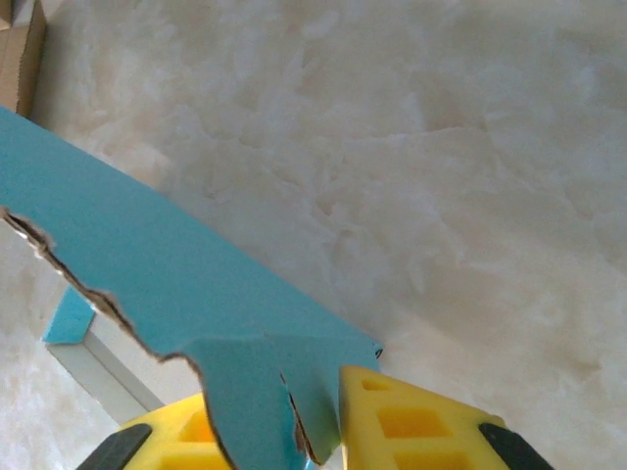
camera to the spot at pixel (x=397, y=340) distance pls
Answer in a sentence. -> The spot at pixel (x=397, y=340) is at a depth of 210 mm.
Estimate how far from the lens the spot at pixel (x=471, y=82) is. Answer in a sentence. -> The spot at pixel (x=471, y=82) is at a depth of 213 mm.
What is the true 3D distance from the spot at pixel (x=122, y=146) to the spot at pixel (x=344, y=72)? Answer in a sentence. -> The distance separating the spot at pixel (x=122, y=146) and the spot at pixel (x=344, y=72) is roughly 185 mm.
